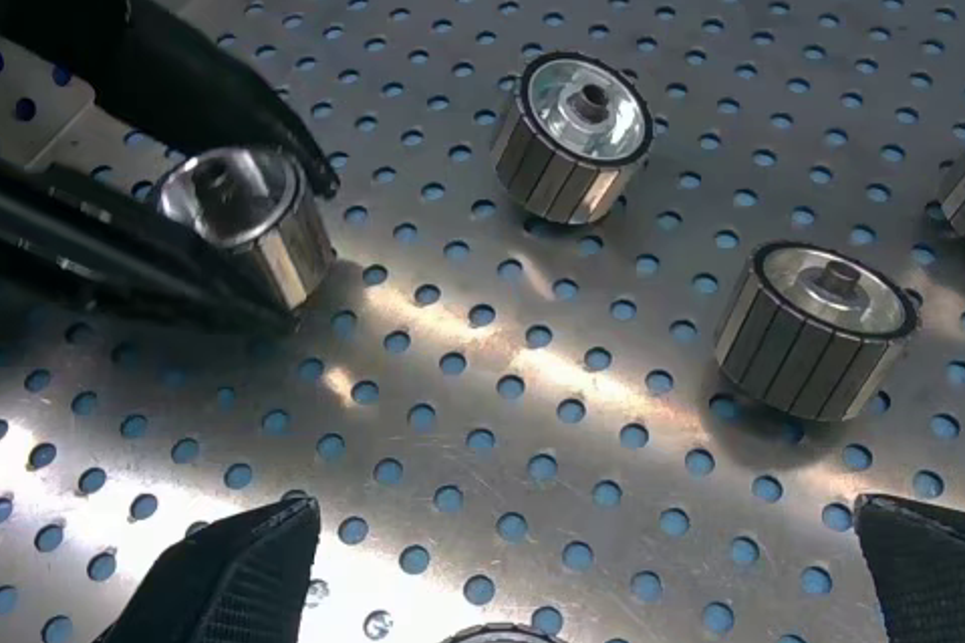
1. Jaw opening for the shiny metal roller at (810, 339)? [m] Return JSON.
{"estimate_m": 0.036}
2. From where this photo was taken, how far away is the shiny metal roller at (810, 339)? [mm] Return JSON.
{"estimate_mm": 167}
